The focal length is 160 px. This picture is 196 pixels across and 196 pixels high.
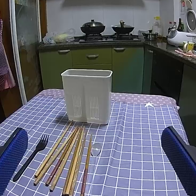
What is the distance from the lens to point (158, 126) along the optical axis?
48.1cm

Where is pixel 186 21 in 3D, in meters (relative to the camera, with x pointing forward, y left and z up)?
(1.645, -1.093, 0.914)

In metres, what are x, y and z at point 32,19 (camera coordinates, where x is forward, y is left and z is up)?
(1.631, 0.760, 0.898)

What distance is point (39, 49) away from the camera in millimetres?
1799

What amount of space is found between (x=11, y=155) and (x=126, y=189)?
0.278 meters

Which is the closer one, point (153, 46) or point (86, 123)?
point (86, 123)

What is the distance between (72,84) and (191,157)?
0.417 m

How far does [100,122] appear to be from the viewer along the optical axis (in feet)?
1.664

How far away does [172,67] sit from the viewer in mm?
1222

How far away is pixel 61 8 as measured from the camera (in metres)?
2.077

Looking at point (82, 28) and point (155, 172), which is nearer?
point (155, 172)

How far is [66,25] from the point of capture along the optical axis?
218.4 cm

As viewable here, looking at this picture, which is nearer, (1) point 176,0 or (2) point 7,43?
(2) point 7,43

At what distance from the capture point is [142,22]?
2236 millimetres

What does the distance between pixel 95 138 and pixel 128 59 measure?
1622 millimetres

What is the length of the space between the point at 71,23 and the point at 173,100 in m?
2.001

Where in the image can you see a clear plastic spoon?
(91, 168)

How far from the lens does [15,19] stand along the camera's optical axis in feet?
3.721
